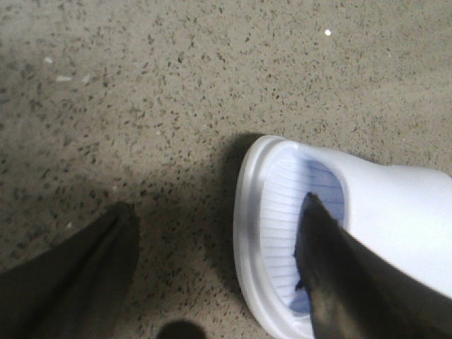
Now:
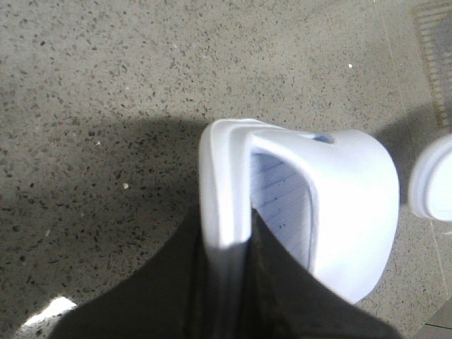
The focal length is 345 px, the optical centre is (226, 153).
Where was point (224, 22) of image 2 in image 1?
[394, 95]
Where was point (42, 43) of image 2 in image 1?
[277, 97]
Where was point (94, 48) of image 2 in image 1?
[307, 106]
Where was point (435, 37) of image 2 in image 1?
out of view
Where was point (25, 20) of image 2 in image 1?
[269, 75]
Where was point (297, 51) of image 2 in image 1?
[442, 131]
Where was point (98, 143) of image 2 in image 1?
hidden
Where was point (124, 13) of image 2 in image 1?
[330, 78]
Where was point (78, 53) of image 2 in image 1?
[297, 109]
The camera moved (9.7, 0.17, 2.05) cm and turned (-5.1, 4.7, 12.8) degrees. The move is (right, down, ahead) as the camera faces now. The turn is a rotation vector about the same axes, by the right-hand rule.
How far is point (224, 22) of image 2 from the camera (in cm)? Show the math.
Same point in image 1: (394, 95)
Lens distortion: small
Without the rotation = (394, 95) rotated by (5.1, -4.7, -12.8) degrees = (344, 33)
Disparity in x = 344 - 224 = 120 px
Pixels from centre = 344 - 226 = 118 px
Depth = (focal length * move right - pixels from centre * move ahead) / disparity = (345 * 9.7 - 118 * 2.05) / 120 = (3346.5 - 241.9) / 120 = 3104.6 / 120 = 25.9 cm
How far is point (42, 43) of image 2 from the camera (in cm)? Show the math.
Same point in image 1: (277, 97)
Lens distortion: small
Without the rotation = (277, 97) rotated by (5.1, -4.7, -12.8) degrees = (232, 59)
Disparity in x = 232 - 42 = 190 px
Pixels from centre = 232 - 226 = 6 px
Depth = (focal length * move right - pixels from centre * move ahead) / disparity = (345 * 9.7 - 6 * 2.05) / 190 = (3346.5 - 12.3) / 190 = 3334.2 / 190 = 17.5 cm
